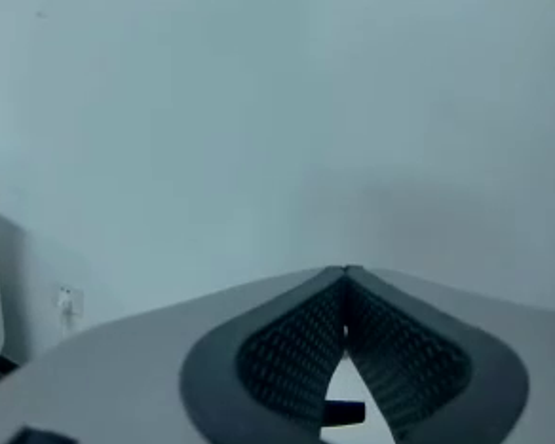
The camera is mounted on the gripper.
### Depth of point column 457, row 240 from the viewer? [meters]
0.655

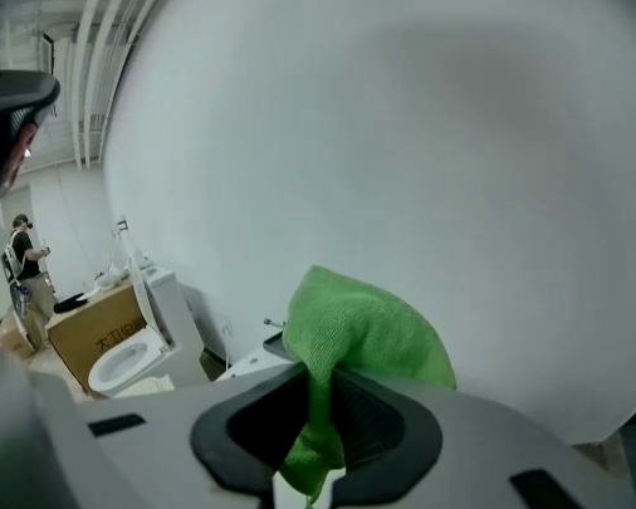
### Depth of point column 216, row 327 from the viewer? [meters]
0.827

